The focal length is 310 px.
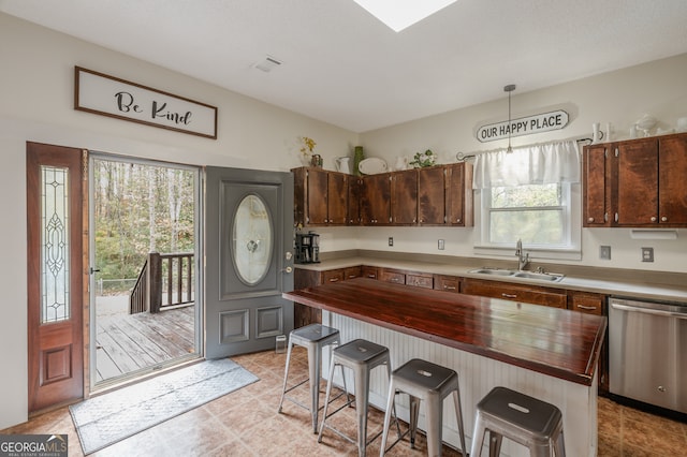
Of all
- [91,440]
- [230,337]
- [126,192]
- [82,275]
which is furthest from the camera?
[126,192]

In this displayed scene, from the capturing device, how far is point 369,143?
17.2 feet

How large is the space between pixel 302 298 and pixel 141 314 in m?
4.17

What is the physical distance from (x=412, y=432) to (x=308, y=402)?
0.91m

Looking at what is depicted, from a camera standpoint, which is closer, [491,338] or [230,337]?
[491,338]

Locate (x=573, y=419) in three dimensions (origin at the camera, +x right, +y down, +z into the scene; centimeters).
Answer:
(114, 95, 154)

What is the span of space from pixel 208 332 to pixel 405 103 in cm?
357

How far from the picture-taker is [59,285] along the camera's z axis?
2506 millimetres

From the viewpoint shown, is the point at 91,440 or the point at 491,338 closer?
the point at 491,338

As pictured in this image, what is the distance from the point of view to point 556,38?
8.32 ft

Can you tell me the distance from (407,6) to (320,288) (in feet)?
7.30

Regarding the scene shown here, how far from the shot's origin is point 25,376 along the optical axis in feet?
7.61

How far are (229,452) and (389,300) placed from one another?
1.44 m

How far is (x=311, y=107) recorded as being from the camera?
13.7 ft

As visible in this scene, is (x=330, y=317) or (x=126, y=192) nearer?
(x=330, y=317)

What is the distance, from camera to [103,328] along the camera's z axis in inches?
177

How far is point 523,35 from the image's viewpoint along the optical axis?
8.23 ft

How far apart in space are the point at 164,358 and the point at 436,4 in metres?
4.25

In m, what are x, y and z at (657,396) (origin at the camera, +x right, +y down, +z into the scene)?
(2.46, 1.32, 2.44)

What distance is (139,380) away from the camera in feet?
9.64

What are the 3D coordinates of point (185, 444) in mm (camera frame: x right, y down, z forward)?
(-1071, 1463, 2104)

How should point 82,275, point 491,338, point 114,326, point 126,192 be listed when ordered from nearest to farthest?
point 491,338 → point 82,275 → point 114,326 → point 126,192

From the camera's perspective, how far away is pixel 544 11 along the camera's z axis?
2217 mm
